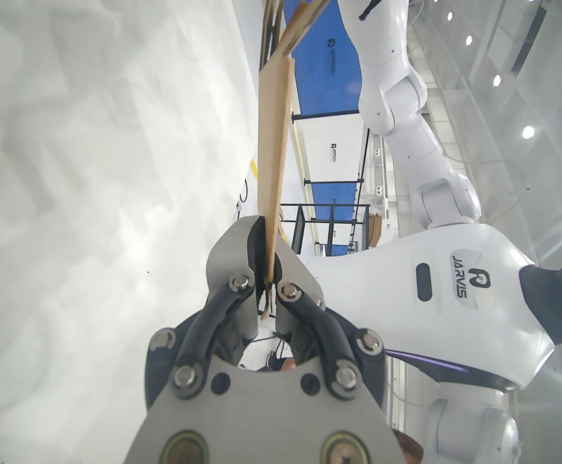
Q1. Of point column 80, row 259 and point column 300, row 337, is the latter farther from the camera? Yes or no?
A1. no

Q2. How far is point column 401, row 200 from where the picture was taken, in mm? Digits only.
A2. 4519

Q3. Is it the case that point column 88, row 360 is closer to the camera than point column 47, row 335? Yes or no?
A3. no

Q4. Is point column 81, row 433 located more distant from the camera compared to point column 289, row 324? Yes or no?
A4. yes

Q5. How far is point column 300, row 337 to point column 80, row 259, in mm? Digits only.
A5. 230

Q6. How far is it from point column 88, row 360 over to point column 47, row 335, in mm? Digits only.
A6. 54

